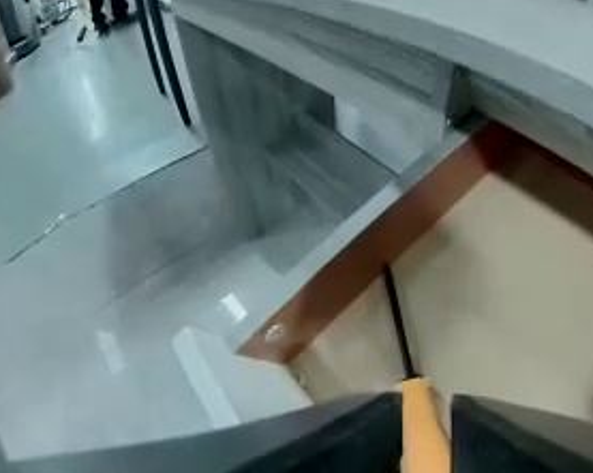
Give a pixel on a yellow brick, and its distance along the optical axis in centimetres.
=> Not in this picture.
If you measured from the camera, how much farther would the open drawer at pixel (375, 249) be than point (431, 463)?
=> 5.4 cm.
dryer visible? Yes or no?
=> No.
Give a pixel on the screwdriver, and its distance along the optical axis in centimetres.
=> (427, 469), 13.4 cm
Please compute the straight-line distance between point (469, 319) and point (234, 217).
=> 85.2 cm.
